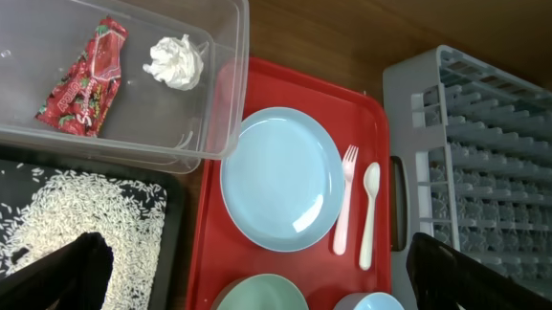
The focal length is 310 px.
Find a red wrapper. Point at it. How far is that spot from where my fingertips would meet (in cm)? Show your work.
Where the fingertips would meet: at (256, 248), depth ≈ 9.5 cm
Red wrapper: at (73, 110), depth ≈ 30.7 cm
Ahead = object depth − fingertip depth = 30.7 − 9.5 = 21.2 cm
Right of the fingertips ≈ -18.5 cm
Down from the fingertips ≈ -6.2 cm
Straight-line distance = √(ahead² + right² + down²) = √(21.2² + (-18.5)² + (-6.2)²) = 28.8 cm
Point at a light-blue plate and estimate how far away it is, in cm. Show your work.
Pixel: (281, 170)
Edges: (252, 241), (314, 121)
Span in the image = √((314 − 252)² + (241 − 121)²) = 135 px
Actual span ≈ 18.2 cm
Depth = focal length × actual span / span in the image = 310 × 18.2 / 135 = 41.8 cm
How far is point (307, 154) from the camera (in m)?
0.437
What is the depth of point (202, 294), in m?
0.342
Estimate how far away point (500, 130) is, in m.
0.599
